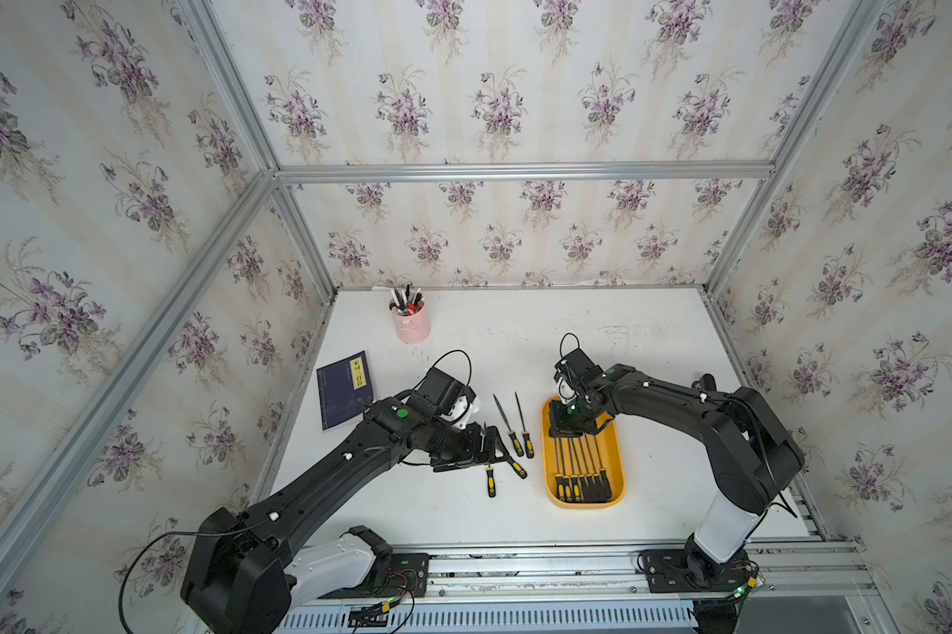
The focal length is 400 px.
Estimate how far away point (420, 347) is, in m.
1.090
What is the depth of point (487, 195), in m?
1.045
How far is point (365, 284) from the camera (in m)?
1.250
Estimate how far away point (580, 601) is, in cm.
72.6
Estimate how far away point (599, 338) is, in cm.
112.0
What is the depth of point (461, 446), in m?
0.683
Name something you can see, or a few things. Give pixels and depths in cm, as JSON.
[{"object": "pink pen cup", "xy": [414, 328], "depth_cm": 103.5}, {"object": "pens in cup", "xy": [404, 303], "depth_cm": 106.8}, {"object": "dark blue notebook", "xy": [344, 384], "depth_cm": 100.3}]
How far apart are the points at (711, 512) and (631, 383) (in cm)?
21.7
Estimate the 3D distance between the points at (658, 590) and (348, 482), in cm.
60.4
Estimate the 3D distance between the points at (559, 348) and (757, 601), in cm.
57.5
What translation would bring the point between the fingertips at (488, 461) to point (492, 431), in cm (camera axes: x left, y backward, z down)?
-1.0, 6.6, -7.5
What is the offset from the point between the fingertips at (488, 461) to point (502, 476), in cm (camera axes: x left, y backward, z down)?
-2.6, -10.3, 6.6
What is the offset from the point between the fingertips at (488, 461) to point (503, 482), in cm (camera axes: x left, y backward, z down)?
-2.7, -9.7, 7.6
